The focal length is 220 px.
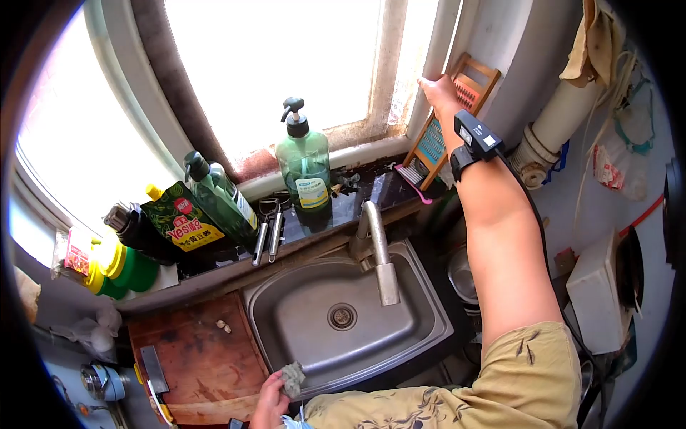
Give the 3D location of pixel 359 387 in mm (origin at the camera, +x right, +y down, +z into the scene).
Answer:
(35, 498, 484)

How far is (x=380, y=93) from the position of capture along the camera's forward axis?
0.408 m

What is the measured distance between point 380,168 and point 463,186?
0.345m

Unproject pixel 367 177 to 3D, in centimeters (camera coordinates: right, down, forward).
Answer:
(5.4, -9.4, 57.4)

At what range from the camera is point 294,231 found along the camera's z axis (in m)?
0.492

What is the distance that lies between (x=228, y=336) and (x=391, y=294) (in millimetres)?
511

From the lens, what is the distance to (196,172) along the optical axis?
0.279 m

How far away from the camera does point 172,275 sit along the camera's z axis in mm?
413

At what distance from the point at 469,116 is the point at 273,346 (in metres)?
0.863

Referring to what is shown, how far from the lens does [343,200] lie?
73.7 cm

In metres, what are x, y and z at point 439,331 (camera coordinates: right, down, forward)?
(0.283, 0.357, 0.556)

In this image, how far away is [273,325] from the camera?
70.4 centimetres

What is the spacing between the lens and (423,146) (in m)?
0.501

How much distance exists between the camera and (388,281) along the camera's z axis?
308mm

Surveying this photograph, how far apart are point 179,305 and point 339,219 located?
62.9cm

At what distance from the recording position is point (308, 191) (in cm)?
43.3
